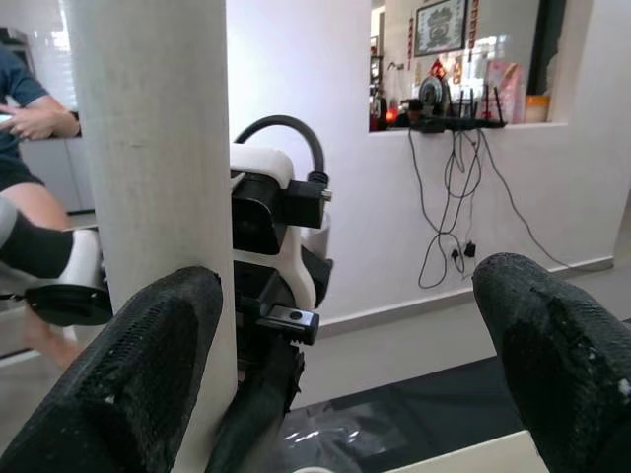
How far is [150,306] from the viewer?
0.242 ft

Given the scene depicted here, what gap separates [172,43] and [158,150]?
23 mm

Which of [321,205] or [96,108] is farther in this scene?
[321,205]

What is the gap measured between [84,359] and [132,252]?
0.041 metres

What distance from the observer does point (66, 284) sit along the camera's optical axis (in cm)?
28.1

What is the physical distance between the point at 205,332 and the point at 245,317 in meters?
0.080

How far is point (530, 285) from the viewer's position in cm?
8.0

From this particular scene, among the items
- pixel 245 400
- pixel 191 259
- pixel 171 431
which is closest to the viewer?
pixel 171 431

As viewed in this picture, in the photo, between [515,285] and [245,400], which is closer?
[515,285]

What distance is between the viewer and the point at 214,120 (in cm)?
9.7

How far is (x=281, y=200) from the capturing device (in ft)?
0.555

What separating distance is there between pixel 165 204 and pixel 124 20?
0.128ft

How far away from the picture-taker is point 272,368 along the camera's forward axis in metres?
0.162

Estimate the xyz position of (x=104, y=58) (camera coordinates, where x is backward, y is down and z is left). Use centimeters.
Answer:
(-8.4, -3.7, 4.4)

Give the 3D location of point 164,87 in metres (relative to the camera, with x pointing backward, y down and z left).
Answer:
(-0.087, -0.032, 0.033)

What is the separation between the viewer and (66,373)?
0.203 ft

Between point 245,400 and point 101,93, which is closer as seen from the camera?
point 101,93

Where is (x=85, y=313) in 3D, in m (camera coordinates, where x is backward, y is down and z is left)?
(-0.298, 0.058, 0.170)

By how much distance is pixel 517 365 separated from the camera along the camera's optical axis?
0.257ft

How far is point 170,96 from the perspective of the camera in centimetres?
8.8

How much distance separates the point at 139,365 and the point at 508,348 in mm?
69

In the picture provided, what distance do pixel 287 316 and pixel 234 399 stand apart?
43mm

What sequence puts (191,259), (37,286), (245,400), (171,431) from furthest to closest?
(37,286), (245,400), (191,259), (171,431)
